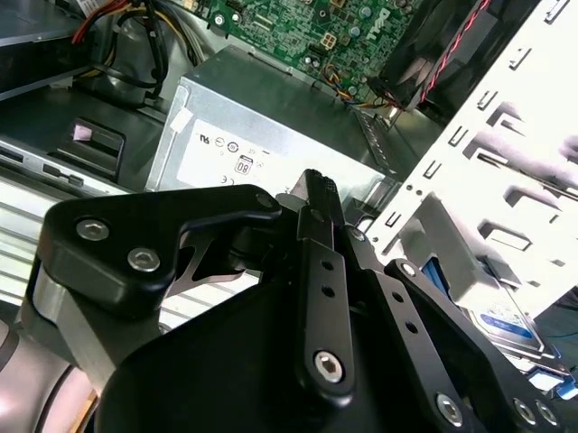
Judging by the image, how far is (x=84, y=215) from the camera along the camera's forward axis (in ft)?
0.253

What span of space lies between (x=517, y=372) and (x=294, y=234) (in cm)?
6.7

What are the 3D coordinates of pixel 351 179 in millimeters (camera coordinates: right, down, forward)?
(39, -21, 220)

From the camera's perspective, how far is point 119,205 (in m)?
0.085

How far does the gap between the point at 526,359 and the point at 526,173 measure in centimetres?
18.8

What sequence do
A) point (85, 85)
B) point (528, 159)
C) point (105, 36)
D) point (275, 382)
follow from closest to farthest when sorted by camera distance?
point (275, 382) → point (105, 36) → point (85, 85) → point (528, 159)

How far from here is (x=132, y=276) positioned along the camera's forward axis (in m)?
0.068

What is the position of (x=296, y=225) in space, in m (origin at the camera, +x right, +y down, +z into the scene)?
(0.003, 0.003, 0.116)

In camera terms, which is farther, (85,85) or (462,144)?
(85,85)

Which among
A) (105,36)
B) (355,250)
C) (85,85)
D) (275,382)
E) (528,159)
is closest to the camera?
(275,382)

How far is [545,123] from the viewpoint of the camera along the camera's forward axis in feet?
1.144

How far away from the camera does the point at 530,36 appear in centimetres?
16.2

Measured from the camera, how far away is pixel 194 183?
0.226 meters

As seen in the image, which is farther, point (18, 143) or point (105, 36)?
point (105, 36)

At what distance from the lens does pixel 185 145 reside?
0.697 feet

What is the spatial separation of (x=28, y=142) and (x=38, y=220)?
2.01 inches

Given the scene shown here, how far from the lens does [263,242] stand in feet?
0.362

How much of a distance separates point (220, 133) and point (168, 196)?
12.0 cm

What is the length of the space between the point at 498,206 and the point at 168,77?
374 mm

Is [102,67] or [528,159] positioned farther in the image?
[528,159]

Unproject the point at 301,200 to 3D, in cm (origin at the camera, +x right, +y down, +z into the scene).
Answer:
(0.5, -0.5, 13.8)

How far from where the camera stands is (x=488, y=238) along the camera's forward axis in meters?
0.409

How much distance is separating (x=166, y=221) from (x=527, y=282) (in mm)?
519
